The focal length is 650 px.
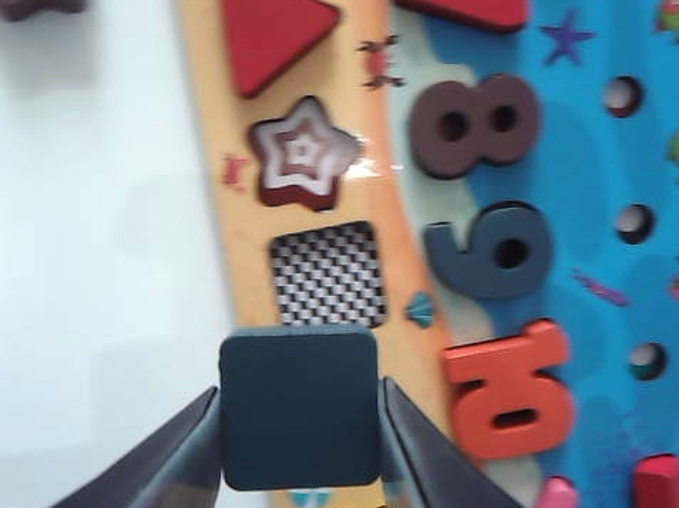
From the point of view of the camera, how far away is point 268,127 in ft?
0.68

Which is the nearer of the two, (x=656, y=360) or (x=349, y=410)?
(x=349, y=410)

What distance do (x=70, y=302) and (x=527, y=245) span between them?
143mm

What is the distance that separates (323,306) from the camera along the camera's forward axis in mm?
210

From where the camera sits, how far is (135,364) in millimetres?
207

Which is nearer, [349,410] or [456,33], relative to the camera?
[349,410]

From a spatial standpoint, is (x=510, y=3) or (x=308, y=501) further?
(x=308, y=501)

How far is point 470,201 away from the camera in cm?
20.7

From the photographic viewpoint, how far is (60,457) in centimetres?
20.3

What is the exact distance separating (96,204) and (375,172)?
0.286 ft

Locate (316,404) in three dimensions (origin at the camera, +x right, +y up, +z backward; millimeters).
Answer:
(-4, -26, -112)

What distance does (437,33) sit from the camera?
202 millimetres

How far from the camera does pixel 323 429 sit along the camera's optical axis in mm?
112

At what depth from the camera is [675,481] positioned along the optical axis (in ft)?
0.70

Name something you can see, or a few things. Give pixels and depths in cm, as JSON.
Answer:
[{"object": "cube", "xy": [299, 404], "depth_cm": 11.2}]

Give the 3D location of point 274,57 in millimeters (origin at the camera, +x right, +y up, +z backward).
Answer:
(-20, 59, -197)

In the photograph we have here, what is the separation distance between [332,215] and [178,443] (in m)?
0.12
